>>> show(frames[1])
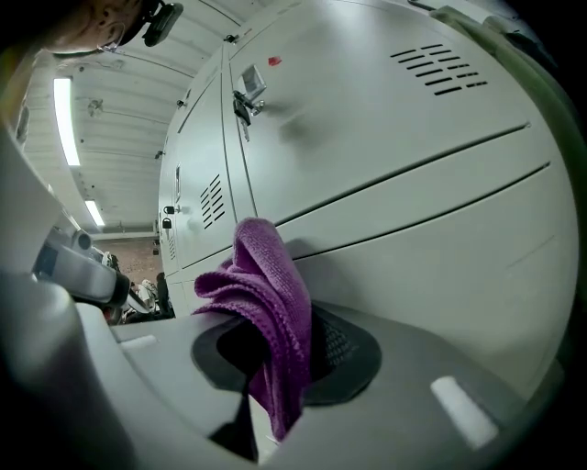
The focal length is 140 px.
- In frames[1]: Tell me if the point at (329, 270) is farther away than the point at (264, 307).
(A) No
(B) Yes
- (B) Yes
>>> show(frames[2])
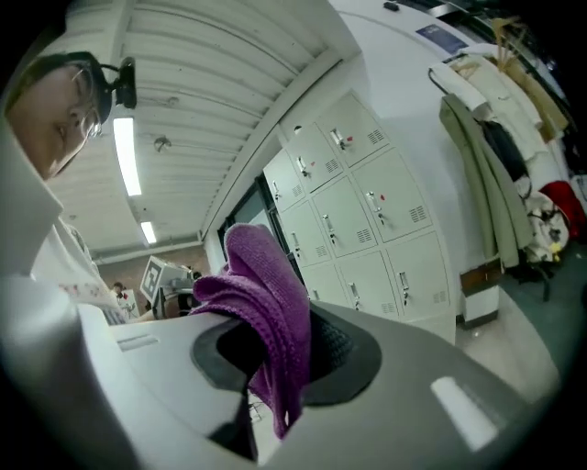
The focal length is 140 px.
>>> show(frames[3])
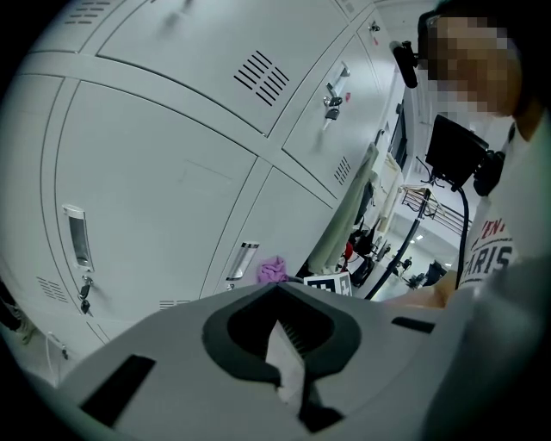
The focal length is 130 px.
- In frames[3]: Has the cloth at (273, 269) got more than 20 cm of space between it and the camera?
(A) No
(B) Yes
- (B) Yes
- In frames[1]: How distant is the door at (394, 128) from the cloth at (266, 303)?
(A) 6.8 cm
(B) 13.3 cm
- (B) 13.3 cm
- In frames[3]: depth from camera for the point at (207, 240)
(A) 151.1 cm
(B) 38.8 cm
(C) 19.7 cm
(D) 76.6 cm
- (C) 19.7 cm
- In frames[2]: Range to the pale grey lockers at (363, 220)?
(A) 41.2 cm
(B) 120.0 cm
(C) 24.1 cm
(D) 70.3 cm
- (D) 70.3 cm
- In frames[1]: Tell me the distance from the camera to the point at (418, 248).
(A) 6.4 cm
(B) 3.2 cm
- (A) 6.4 cm
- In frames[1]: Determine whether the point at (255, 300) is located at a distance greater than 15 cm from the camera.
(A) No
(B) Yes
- (A) No
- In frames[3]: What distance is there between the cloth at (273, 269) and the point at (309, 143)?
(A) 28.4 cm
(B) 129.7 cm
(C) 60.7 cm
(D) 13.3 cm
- (A) 28.4 cm
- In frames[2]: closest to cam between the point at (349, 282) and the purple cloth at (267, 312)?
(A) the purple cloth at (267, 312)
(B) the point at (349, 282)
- (A) the purple cloth at (267, 312)
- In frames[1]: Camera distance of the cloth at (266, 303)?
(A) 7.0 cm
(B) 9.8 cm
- (A) 7.0 cm
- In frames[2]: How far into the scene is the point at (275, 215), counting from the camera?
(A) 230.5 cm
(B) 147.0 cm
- (A) 230.5 cm
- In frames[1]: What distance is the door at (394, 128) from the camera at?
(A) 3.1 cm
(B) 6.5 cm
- (B) 6.5 cm
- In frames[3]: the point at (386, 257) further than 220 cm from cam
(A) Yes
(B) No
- (A) Yes
